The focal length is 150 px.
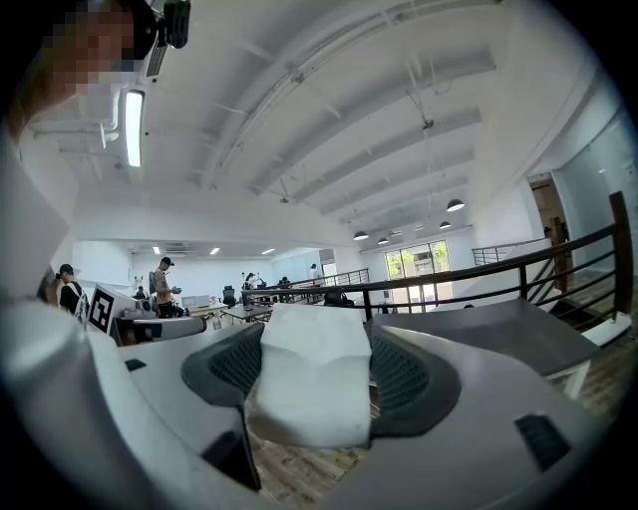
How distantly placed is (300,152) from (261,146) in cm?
80.3

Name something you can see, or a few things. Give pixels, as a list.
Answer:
- tissue pack (309, 383)

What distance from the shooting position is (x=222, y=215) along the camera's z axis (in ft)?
10.71

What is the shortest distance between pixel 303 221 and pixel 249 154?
2999mm

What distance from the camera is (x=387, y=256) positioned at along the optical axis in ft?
23.48

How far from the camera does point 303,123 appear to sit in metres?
2.20

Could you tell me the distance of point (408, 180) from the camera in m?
4.07

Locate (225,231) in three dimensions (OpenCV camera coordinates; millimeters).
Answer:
(-2240, -547, 3289)

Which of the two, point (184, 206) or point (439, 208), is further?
point (439, 208)

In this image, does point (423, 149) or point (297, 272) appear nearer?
point (423, 149)

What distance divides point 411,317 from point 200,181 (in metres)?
4.39

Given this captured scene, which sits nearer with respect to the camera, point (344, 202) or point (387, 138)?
point (387, 138)

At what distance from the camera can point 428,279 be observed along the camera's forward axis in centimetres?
106.7

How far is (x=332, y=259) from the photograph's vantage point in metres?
6.84

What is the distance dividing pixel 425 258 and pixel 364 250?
2.99m

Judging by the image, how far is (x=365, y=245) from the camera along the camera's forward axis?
25.782ft

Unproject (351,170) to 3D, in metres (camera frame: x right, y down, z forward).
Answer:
(0.878, -2.242, 3.703)

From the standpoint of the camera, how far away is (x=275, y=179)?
11.204ft
